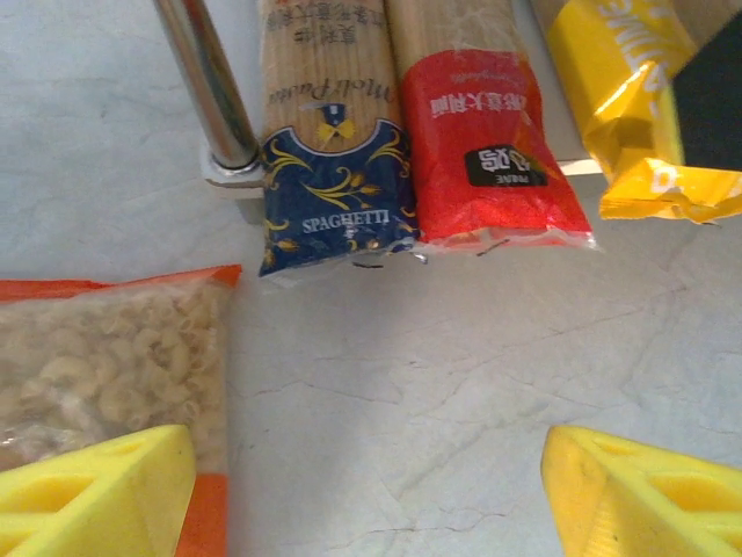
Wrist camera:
If this photo were placed immediately to the left of another photo, would the red pack located at (487, 152) be closer to the join than to this photo's outer edge?
1: yes 2: no
1

Would tapping the red pack located at (487, 152) from the right move it closer to the middle of the image?
1: no 2: yes
2

